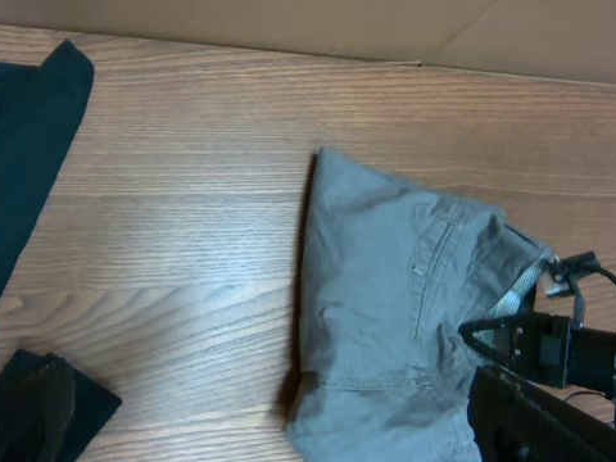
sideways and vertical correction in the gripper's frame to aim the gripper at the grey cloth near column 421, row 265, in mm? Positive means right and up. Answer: (+158, -155)
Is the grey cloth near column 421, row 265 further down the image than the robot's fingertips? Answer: no
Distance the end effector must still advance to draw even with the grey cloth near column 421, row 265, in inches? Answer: 12.3
